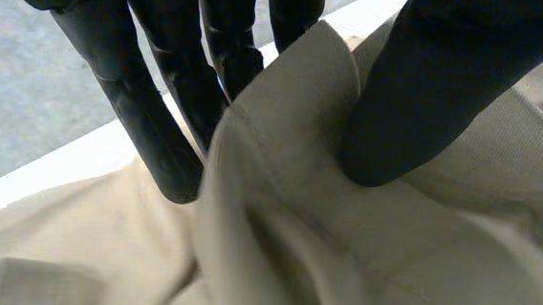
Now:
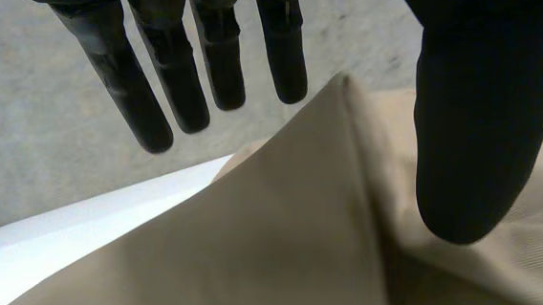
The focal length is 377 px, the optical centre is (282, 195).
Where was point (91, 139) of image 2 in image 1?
[19, 100]
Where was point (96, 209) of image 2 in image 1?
[46, 171]
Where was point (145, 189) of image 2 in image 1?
[90, 143]
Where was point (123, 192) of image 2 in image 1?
[69, 149]
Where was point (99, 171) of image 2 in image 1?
[38, 132]
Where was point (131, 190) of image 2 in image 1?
[76, 146]
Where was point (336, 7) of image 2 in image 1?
out of view
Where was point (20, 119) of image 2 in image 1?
out of view
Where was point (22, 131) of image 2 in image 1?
out of view
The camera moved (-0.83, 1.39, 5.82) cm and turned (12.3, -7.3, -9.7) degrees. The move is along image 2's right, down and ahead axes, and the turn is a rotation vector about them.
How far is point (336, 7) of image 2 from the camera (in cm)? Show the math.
Same point in image 1: out of view, so can't triangulate
Depth by eye ≈ 62.0 cm
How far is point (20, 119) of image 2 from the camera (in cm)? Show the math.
Same point in image 1: out of view, so can't triangulate
Depth by eye ≈ 60.2 cm
